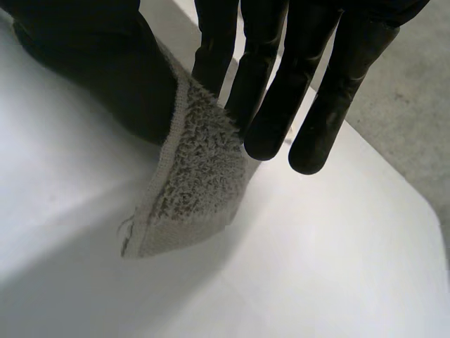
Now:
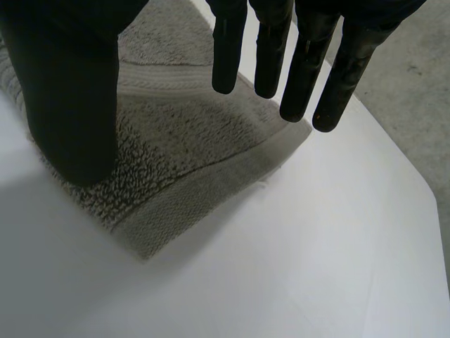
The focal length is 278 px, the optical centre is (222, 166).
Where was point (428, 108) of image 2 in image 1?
[420, 133]
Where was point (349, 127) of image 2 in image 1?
[345, 164]
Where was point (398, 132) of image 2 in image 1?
[394, 156]
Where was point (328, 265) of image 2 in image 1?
[335, 327]
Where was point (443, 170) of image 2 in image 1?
[442, 189]
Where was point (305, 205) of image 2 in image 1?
[308, 268]
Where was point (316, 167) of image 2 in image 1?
[315, 223]
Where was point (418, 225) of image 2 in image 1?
[422, 256]
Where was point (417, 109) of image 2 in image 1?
[409, 134]
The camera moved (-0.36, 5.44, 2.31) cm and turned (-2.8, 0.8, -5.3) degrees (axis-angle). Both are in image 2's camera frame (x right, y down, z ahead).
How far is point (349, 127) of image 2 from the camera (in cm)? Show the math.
Same point in image 1: (345, 164)
Lens distortion: small
Without the rotation = (345, 164) rotated by (2.8, -0.8, 5.3) degrees = (341, 162)
Shift in y = 162 − 127 = 35 px
Pixels from centre = 162 − 166 = -4 px
Depth = (focal length × move down − pixels from centre × move ahead) ÷ shift = (278 × 5.44 − (-4) × 2.31) ÷ 35 = (1512.32 − (-9.24)) ÷ 35 = 1521.56 ÷ 35 = 43.5 cm
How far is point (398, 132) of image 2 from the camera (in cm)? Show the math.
Same point in image 1: (394, 156)
Lens distortion: small
Without the rotation = (394, 156) rotated by (2.8, -0.8, 5.3) degrees = (390, 158)
Shift in y = 158 − 132 = 26 px
Pixels from centre = 158 − 166 = -8 px
Depth = (focal length × move down − pixels from centre × move ahead) ÷ shift = (278 × 5.44 − (-8) × 2.31) ÷ 26 = (1512.32 − (-18.48)) ÷ 26 = 1530.8 ÷ 26 = 58.9 cm
